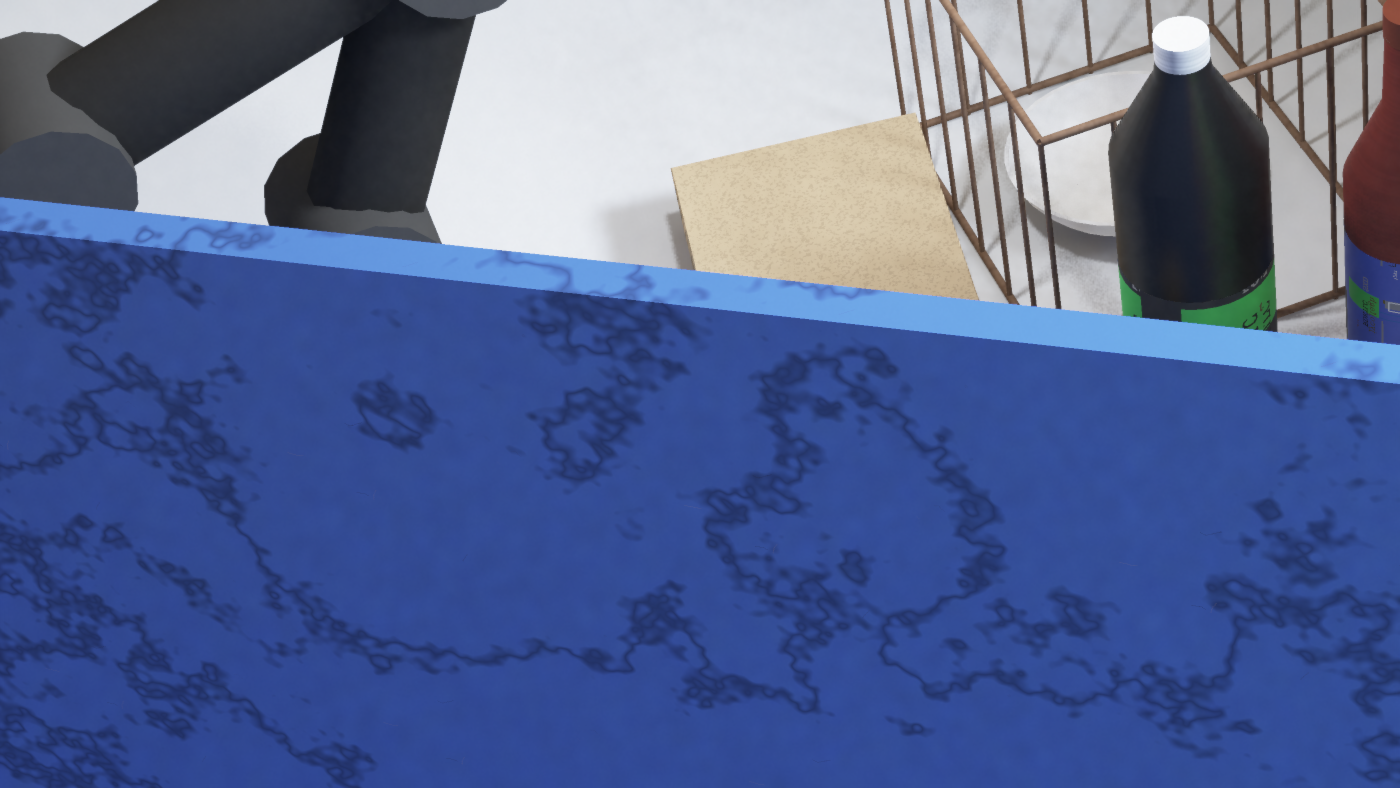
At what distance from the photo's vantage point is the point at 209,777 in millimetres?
1610

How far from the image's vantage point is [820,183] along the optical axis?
6.746 feet

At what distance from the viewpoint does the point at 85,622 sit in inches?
60.81

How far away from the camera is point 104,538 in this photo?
1.488m

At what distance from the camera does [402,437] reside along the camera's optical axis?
1363mm

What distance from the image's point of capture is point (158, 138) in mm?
1850

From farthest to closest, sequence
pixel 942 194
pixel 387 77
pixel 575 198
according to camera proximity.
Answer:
pixel 575 198 > pixel 942 194 > pixel 387 77

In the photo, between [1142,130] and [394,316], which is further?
[1142,130]

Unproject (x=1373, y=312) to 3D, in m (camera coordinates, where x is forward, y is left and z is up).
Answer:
(1.817, -0.384, 0.047)

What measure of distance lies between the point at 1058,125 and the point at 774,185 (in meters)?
0.199

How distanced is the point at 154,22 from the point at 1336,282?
0.737m

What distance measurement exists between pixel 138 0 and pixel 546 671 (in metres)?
1.114

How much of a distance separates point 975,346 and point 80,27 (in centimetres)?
134.8

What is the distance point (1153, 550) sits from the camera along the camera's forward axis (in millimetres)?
1262

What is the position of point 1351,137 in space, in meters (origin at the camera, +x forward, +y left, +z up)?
(2.088, -0.427, 0.168)

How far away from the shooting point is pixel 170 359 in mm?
1375

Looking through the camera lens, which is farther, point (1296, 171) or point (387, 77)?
point (1296, 171)

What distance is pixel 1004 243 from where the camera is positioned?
78.45 inches

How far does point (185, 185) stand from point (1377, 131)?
0.888 metres

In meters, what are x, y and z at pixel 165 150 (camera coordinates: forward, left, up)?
(2.280, 0.383, 0.174)

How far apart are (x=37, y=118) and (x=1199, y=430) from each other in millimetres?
852

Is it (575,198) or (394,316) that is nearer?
(394,316)

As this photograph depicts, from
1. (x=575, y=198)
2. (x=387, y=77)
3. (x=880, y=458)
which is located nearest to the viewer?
(x=880, y=458)
